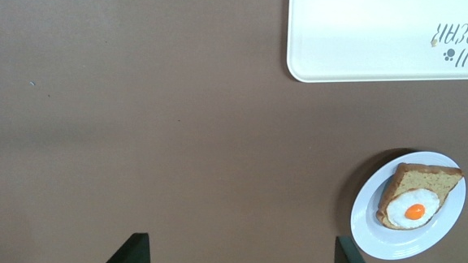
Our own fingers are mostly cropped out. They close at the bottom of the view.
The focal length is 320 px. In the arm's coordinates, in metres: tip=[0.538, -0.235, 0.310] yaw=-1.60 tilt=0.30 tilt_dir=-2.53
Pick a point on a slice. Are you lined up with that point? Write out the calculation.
Slice: pixel (414, 179)
Where the gripper would land: (215, 109)
Gap right in the image: about 0.312 m
Gap up in the image: about -0.126 m
Image right, in the arm's axes = (cos(yaw), sin(yaw)) = (cos(-1.60), sin(-1.60)) = (-0.029, -1.000)
Image up, in the arm's axes = (-sin(yaw), cos(yaw)) = (1.000, -0.029)
Move = gap right * image right + gap up * image up = 0.312 * (-0.029, -1.000) + (-0.126) * (1.000, -0.029) = (-0.135, -0.308) m
New position = tip + move = (0.538, -0.235) + (-0.135, -0.308) = (0.403, -0.543) m
Length of the move = sqrt((-0.135)^2 + (-0.308)^2) = 0.336 m
Lined up (within 0.02 m)? 0.336 >= 0.02, so no
